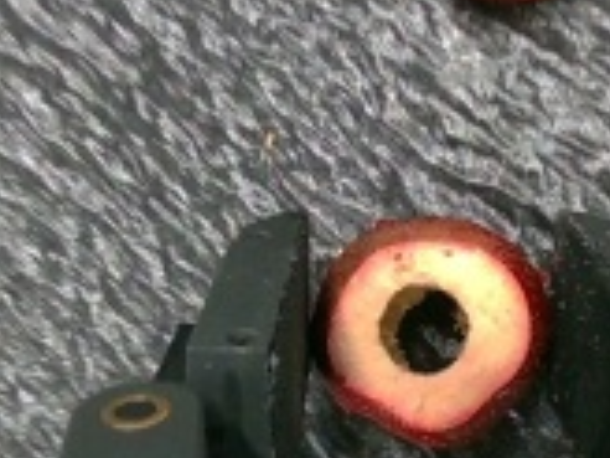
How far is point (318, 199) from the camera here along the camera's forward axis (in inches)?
5.05

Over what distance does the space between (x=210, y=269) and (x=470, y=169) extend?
4.4 cm

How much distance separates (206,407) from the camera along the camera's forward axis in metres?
0.07

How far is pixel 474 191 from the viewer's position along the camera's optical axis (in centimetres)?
12.2

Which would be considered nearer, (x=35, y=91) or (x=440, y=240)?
(x=440, y=240)

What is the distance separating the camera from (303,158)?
0.13 meters

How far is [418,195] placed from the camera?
0.408 feet

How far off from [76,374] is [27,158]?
0.04 metres

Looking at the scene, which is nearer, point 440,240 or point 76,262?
point 440,240

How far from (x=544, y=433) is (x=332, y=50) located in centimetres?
6.7

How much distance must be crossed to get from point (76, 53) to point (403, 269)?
0.257ft

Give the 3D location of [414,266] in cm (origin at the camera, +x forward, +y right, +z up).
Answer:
(8.6, 1.2, -0.4)

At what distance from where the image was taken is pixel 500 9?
123 mm

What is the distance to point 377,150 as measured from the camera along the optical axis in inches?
4.99

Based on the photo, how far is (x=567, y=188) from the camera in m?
0.12

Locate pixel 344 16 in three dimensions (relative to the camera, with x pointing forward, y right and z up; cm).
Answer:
(12.9, 0.7, 3.4)

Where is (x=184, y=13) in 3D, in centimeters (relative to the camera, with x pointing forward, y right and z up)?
(13.5, -2.0, 3.6)

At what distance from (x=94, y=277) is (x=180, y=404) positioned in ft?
0.22

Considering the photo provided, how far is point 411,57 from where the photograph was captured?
12.6cm

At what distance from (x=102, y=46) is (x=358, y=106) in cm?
4.5

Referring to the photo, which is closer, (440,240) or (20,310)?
(440,240)
